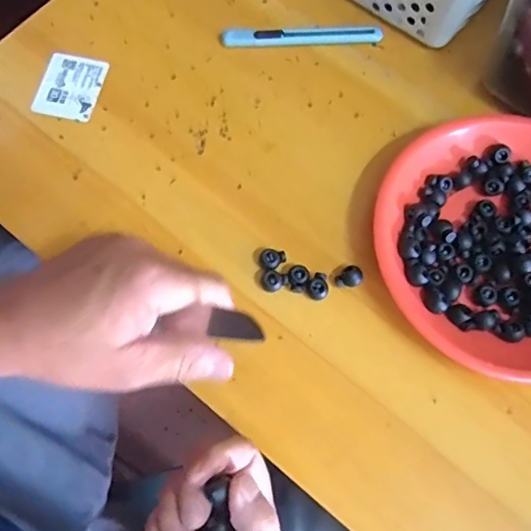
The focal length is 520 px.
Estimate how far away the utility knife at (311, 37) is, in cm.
44.5
